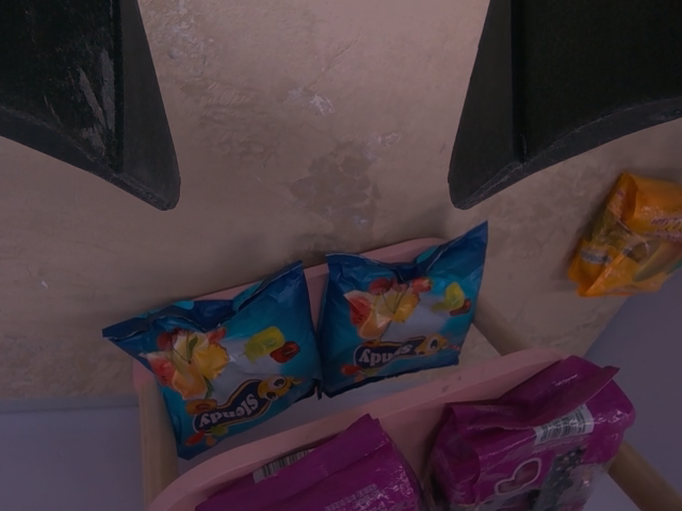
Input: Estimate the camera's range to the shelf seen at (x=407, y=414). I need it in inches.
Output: ~13.4 in
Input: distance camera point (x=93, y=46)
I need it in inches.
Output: ~3.5 in
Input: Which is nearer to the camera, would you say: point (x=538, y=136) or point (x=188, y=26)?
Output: Point (x=538, y=136)
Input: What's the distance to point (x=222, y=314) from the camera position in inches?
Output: ~16.3 in
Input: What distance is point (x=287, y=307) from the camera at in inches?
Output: ~16.2 in
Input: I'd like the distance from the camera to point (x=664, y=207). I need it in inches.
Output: ~22.4 in
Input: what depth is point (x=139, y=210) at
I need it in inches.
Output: ~14.9 in
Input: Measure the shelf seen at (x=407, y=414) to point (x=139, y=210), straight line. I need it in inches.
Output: ~10.6 in
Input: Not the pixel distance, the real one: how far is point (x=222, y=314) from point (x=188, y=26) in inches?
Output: ~9.3 in
